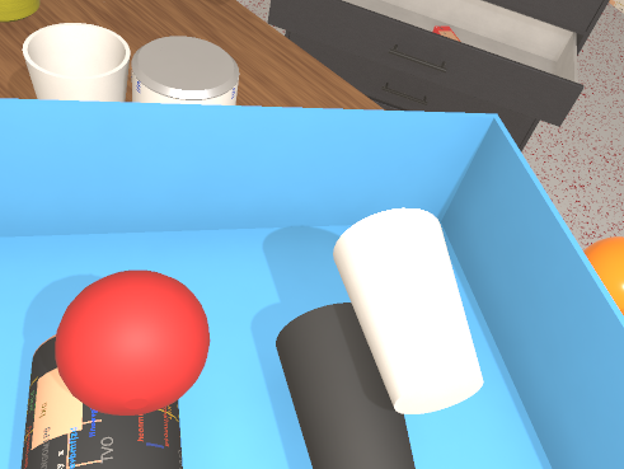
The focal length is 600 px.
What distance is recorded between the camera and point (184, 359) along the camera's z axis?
26.2 centimetres

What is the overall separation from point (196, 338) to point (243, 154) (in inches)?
7.03

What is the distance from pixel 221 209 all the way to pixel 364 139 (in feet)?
0.388

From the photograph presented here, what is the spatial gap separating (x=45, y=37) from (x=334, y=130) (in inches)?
8.75

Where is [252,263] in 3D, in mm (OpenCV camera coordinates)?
(-45, 22, 455)

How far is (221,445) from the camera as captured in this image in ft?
1.194

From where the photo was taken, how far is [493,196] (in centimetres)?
44.2

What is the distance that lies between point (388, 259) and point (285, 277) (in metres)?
0.146

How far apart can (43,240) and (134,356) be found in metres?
0.223

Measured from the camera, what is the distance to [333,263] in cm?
47.0

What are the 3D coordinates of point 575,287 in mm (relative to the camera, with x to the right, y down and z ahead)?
(160, 33, 362)

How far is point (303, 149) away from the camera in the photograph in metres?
0.422

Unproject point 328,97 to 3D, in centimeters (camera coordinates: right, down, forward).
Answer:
(1.7, -14.2, 61.7)

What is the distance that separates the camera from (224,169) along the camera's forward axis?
1.386 feet

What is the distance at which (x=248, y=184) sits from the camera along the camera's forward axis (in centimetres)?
43.9

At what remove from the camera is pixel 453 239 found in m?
0.504

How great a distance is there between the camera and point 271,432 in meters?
0.374
